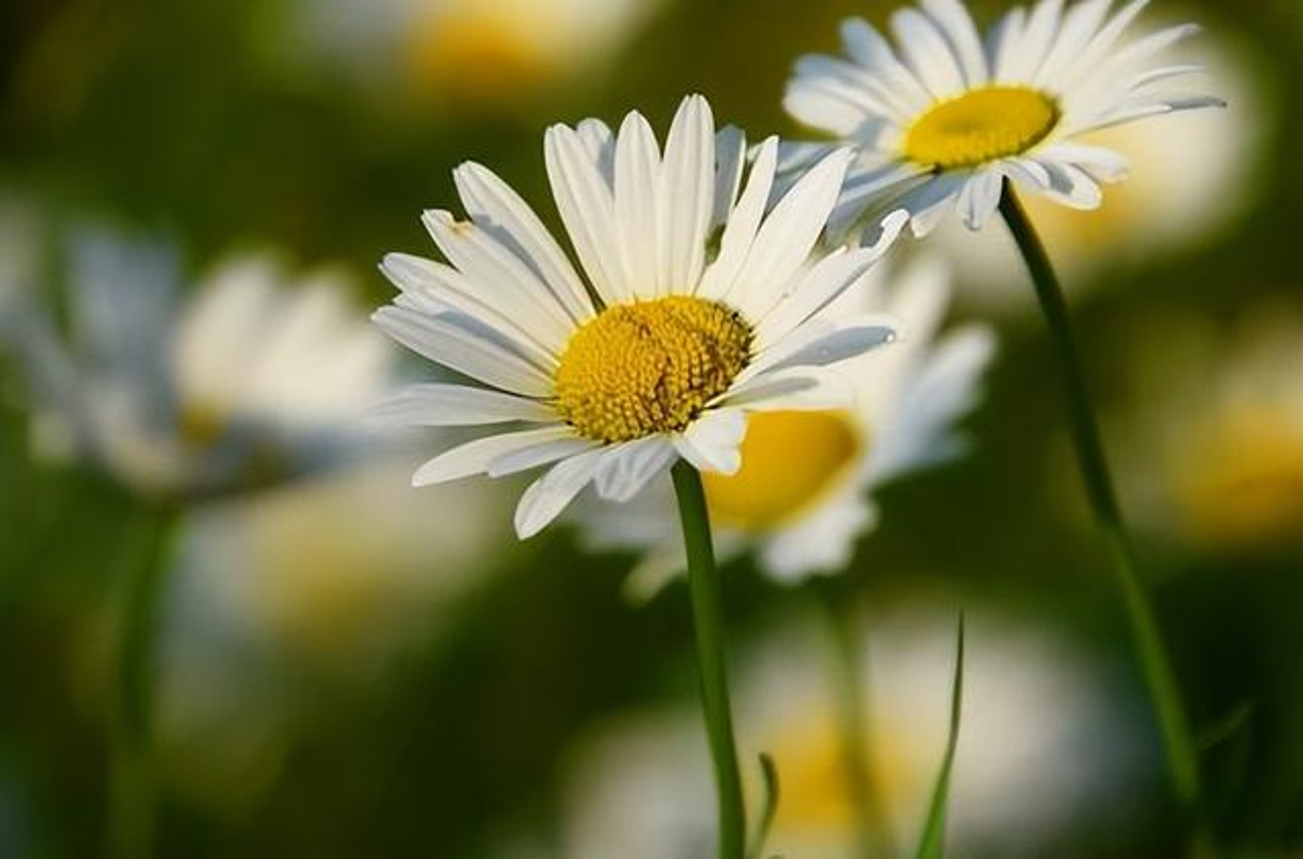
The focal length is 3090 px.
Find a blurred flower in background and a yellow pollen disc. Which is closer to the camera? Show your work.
Blurred flower in background: pixel (825, 446), depth ≈ 33.1 cm
Yellow pollen disc: pixel (650, 367), depth ≈ 23.8 cm
Comparison: 23.8 < 33.1
Answer: yellow pollen disc
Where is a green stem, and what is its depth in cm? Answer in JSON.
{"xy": [1110, 511], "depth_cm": 25.1}
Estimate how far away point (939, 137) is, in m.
0.26
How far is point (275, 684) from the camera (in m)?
0.43
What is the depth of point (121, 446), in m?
0.33
